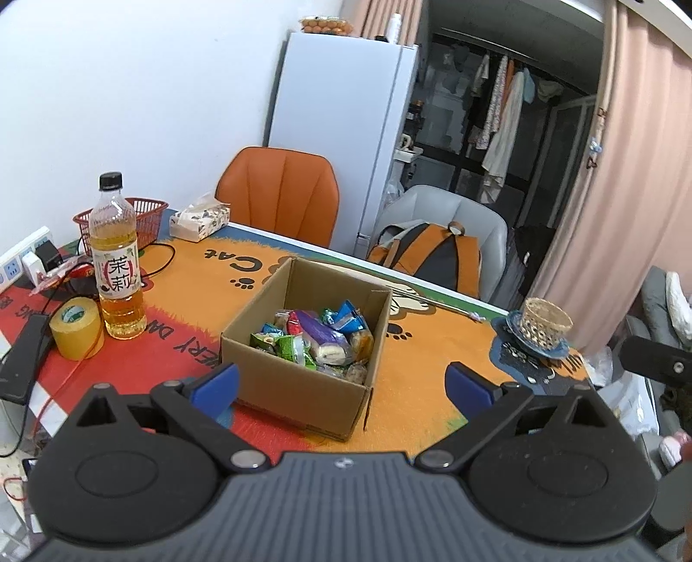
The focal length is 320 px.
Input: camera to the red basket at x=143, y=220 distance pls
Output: 55.5 cm
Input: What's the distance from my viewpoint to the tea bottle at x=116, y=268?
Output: 31.8 cm
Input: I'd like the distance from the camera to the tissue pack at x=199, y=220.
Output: 65.6 cm
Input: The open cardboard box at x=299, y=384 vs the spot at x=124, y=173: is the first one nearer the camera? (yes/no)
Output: yes
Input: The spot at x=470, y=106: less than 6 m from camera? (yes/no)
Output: yes
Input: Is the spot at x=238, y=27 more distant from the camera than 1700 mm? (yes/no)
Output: no
